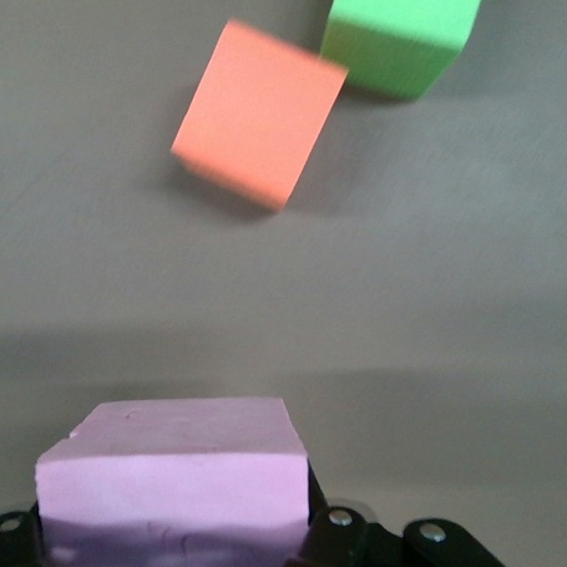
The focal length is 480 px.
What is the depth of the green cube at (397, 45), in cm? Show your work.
True size ≈ 6.4 cm
Edges: (320, 45), (464, 45)
Apparent size = 464 − 320 = 144 px
Distance from the camera = focal length × true size / apparent size = 480 × 6.4 / 144 = 21.3 cm
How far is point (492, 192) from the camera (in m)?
0.266
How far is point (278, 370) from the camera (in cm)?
28.3
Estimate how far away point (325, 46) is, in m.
0.236
